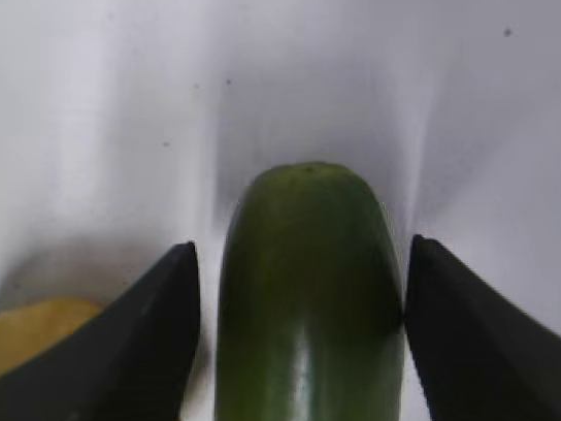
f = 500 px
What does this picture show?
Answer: A blurry close-up shows a dark green, rounded object between two dark gripper fingers over a pale surface, with part of a yellowish object at the left edge.
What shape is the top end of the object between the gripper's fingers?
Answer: Rounded, like a dome
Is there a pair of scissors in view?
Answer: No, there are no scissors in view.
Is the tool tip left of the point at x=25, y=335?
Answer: no
